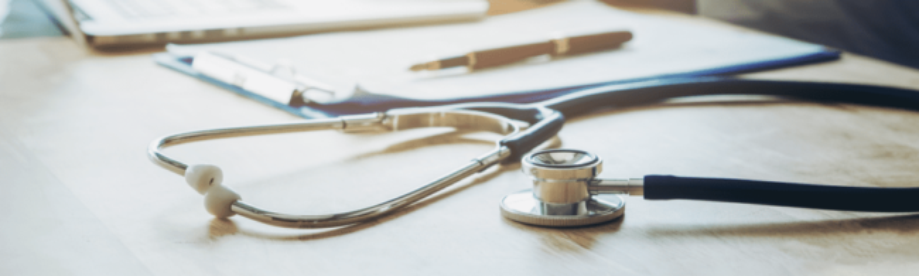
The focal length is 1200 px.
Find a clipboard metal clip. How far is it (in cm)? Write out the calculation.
Location: (263, 78)
Edges: (192, 58), (335, 98)
Apparent size = √((335 − 192)² + (98 − 58)²) = 148 px
True size ≈ 7.3 cm
Depth = focal length × true size / apparent size = 1200 × 7.3 / 148 = 59.2 cm
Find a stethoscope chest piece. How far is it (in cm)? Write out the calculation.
Location: (562, 191)
Edges: (505, 197), (624, 200)
Apparent size = √((624 − 505)² + (200 − 197)²) = 119 px
True size ≈ 4.0 cm
Depth = focal length × true size / apparent size = 1200 × 4.0 / 119 = 40.3 cm
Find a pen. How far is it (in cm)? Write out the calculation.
Location: (530, 51)
Edges: (409, 68), (629, 37)
Apparent size = √((629 − 409)² + (68 − 37)²) = 222 px
True size ≈ 12.8 cm
Depth = focal length × true size / apparent size = 1200 × 12.8 / 222 = 69.2 cm
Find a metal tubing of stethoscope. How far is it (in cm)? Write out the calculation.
Location: (352, 126)
Edges: (157, 163), (516, 132)
Apparent size = √((516 − 157)² + (163 − 132)²) = 360 px
True size ≈ 15.2 cm
Depth = focal length × true size / apparent size = 1200 × 15.2 / 360 = 50.7 cm
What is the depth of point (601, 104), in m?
0.546
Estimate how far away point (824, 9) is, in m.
0.757
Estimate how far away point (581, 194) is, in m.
0.411
